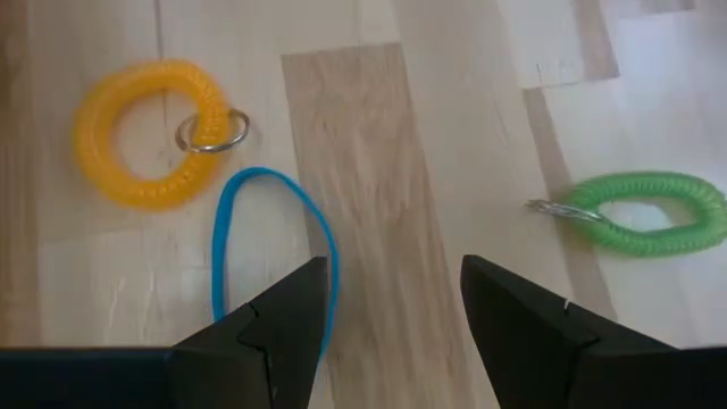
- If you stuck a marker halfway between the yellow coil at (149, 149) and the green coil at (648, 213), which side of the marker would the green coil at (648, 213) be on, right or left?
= right
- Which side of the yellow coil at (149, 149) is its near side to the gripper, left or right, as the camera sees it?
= right
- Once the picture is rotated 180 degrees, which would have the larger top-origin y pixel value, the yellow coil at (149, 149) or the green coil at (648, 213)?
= the yellow coil
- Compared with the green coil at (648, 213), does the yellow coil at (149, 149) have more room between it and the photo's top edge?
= no
